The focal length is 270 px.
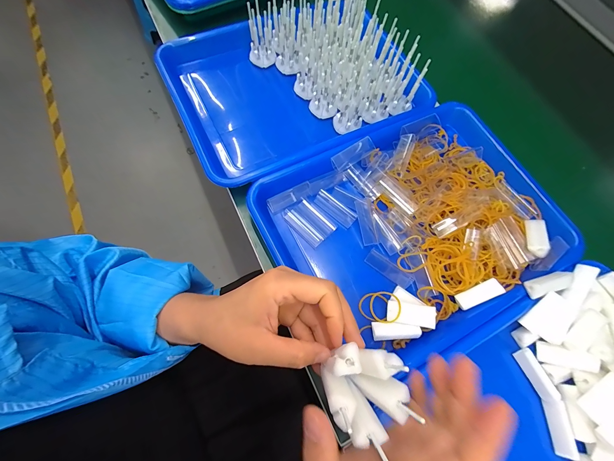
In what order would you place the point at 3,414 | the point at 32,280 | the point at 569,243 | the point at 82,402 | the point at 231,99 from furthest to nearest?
the point at 231,99 → the point at 569,243 → the point at 32,280 → the point at 82,402 → the point at 3,414

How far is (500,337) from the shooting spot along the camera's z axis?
0.983ft

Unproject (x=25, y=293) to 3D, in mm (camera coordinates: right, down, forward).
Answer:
(-204, 46, 197)

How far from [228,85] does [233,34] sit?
0.226 ft

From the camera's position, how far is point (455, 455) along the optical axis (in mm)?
158

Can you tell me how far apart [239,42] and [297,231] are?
12.12 inches

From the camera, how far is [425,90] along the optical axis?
38.6 cm

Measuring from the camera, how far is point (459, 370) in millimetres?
178

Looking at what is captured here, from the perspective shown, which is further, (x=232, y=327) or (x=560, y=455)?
(x=560, y=455)

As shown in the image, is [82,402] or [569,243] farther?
[569,243]

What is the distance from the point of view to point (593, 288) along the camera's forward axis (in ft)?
0.929

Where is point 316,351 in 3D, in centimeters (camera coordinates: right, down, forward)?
(0.7, 8.9, 20.1)

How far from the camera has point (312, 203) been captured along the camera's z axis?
33.4cm

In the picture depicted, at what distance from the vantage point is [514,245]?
0.313 m

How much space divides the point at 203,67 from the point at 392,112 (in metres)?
0.293

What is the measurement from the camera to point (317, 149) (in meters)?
0.333

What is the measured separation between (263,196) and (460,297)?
24.5 cm

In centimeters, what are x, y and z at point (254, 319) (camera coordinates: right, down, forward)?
(-3.8, 6.4, 19.5)

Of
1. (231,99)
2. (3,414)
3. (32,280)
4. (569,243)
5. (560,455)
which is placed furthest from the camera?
(231,99)

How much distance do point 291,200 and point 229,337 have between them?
18.3 centimetres

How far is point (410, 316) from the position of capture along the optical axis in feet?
0.892

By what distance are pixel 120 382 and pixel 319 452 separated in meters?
0.149

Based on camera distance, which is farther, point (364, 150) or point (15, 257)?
point (364, 150)
